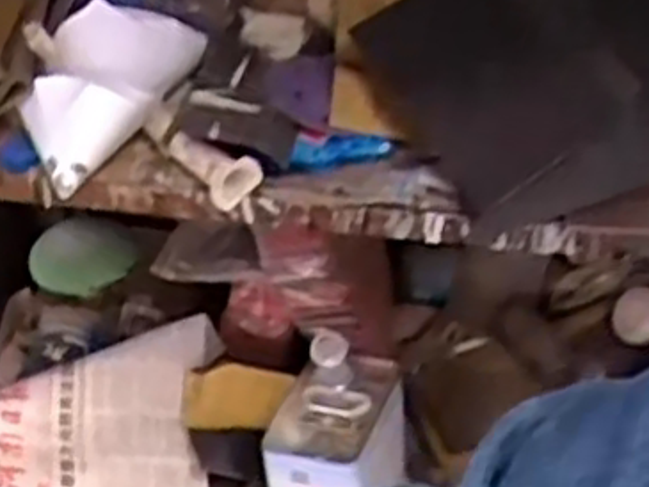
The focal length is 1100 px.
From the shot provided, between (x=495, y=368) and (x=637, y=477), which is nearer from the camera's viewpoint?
(x=637, y=477)

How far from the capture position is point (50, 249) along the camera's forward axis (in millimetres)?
1311

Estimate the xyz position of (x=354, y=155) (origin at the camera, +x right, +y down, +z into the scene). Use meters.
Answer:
(0.025, -0.074, 0.951)

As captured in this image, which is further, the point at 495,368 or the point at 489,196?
the point at 495,368

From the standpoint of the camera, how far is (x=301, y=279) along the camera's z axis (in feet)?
4.24

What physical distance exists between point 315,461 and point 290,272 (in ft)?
0.84

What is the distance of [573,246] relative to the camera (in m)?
0.91

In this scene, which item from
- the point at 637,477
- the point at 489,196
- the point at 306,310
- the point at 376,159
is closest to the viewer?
the point at 637,477

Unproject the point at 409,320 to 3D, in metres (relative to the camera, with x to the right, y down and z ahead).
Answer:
(0.110, 0.101, 1.421)

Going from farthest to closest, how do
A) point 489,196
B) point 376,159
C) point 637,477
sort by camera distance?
point 489,196 → point 376,159 → point 637,477

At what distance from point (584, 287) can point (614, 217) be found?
593 millimetres

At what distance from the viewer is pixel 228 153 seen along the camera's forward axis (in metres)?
0.94

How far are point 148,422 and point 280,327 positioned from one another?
0.22 metres

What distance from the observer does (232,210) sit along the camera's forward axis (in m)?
0.95

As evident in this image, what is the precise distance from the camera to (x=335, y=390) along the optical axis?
1200mm

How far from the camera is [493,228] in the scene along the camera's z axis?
2.987 ft

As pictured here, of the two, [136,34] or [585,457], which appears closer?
[585,457]

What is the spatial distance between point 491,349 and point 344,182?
574 mm

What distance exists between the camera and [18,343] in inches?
56.08

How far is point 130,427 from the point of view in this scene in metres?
1.21

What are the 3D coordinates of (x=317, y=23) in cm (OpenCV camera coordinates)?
(-0.8, -20.6, 106.5)

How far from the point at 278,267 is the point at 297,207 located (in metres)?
0.35

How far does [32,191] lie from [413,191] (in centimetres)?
34.0
